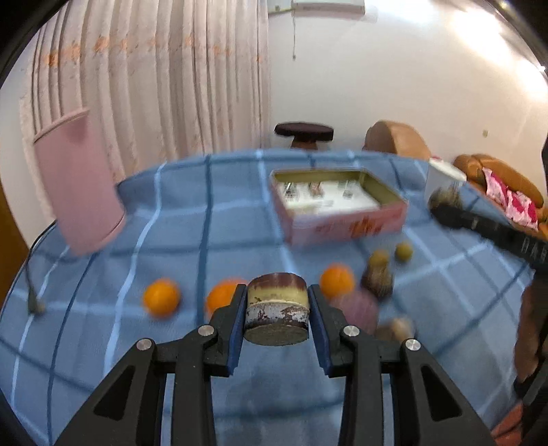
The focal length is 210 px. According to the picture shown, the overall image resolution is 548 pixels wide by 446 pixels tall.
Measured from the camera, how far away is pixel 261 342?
0.336 ft

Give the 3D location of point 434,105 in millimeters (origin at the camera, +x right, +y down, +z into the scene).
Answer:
(1865, -1542, 1586)

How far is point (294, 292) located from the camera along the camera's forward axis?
3.88 inches

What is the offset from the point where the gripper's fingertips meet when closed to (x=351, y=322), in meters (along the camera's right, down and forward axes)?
(0.058, 0.030, 0.013)

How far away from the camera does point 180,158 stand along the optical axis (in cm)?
127.7

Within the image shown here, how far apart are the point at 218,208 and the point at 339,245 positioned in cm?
20.9

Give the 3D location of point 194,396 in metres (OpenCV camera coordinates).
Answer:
(-0.024, 0.047, 0.046)

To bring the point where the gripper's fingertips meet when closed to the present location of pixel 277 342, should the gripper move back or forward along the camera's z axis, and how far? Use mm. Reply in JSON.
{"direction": "back", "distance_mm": 28}

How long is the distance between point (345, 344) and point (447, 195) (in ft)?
0.524

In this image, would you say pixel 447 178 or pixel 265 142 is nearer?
pixel 447 178

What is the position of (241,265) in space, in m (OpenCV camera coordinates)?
(-0.041, 0.034, 0.250)

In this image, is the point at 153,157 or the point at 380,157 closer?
the point at 380,157

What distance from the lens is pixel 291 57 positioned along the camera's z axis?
5.970ft

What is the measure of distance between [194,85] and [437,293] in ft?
5.316

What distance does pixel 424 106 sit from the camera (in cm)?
165.5

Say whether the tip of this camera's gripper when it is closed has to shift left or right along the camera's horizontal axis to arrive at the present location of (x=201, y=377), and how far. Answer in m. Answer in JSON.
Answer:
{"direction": "left", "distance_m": 0.024}

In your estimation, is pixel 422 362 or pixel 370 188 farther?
pixel 370 188

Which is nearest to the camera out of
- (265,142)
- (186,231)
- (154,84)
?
(186,231)

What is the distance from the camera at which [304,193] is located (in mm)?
383

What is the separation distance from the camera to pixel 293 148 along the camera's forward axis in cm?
209.1

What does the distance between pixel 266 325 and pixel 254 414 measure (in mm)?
105

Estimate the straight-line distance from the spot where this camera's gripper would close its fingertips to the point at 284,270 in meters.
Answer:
0.114

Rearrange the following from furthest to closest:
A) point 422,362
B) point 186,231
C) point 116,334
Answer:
1. point 186,231
2. point 116,334
3. point 422,362

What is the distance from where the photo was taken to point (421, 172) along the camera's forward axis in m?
0.441

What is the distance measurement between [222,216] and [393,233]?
0.912 feet

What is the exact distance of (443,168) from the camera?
327 mm

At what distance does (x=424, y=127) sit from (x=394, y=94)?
53.7 centimetres
